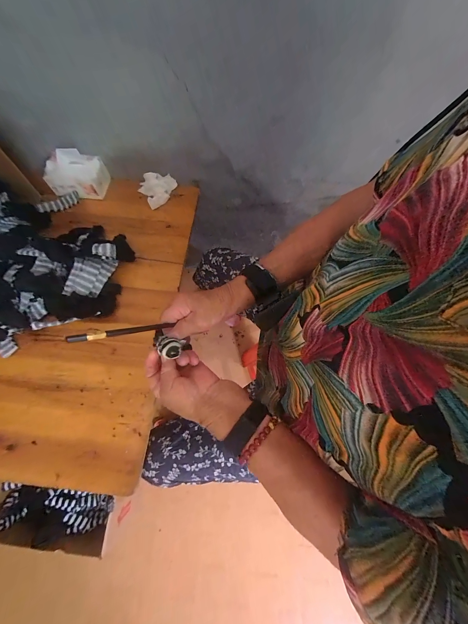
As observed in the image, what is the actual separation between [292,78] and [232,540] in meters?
1.224

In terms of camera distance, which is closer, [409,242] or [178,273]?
[409,242]

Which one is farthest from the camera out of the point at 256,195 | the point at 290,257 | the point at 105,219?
the point at 256,195

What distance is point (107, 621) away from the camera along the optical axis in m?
0.654

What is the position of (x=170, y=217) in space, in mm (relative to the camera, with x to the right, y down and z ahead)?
(-172, -256, 638)

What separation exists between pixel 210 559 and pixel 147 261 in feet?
3.055

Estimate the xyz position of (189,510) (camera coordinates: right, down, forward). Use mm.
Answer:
(-150, 673, 804)

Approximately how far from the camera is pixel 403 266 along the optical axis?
0.178m

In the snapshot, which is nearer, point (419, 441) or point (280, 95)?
point (419, 441)

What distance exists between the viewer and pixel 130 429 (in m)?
0.457

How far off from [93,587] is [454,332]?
1.081 m

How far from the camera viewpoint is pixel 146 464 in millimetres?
444

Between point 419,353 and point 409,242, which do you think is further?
point 409,242

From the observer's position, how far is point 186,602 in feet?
2.263

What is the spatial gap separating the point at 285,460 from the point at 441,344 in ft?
0.624

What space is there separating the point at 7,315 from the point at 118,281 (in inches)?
9.19

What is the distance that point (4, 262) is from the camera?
1.668 feet

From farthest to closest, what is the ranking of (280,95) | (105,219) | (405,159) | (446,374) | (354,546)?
(105,219)
(280,95)
(405,159)
(354,546)
(446,374)

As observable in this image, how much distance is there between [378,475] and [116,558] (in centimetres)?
93.3

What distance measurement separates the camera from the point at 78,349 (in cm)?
50.5

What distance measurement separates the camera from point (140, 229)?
627mm

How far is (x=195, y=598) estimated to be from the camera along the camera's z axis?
697 millimetres

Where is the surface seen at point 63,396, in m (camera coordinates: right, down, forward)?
(-0.341, 0.168, 0.474)
